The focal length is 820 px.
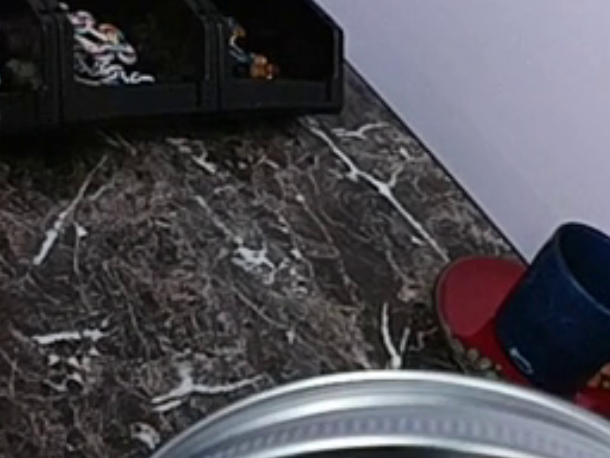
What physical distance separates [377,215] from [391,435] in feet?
1.821

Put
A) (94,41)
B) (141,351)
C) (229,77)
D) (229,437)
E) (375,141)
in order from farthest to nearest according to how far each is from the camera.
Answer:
(375,141), (94,41), (229,77), (141,351), (229,437)

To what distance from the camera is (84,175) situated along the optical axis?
52.1 cm

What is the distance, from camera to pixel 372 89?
2.633ft

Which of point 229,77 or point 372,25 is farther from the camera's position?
point 372,25

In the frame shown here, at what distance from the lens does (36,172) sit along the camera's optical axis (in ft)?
1.658

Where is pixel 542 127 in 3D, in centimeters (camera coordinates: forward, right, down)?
(66.1, 19.6, -8.7)

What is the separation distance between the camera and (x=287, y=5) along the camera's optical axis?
67.6cm

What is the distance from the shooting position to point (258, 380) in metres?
0.454

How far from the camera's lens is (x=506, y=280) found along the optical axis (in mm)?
599

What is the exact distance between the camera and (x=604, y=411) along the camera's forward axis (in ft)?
1.743

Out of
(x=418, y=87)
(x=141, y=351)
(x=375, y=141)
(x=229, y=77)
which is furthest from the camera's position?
(x=418, y=87)

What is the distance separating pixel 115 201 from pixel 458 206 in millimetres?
298

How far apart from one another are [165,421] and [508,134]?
41.3 centimetres

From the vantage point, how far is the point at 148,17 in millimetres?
628

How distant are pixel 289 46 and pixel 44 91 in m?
0.248

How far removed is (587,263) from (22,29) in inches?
16.46

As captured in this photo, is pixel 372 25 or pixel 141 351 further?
pixel 372 25

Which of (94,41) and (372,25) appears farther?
(372,25)

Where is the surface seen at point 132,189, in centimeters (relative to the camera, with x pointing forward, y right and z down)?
(53.0, -11.3, -2.7)

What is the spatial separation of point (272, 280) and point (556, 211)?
10.73 inches

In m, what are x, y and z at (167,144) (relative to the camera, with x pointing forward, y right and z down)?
(0.580, -0.098, -0.061)

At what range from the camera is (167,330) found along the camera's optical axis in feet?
1.490
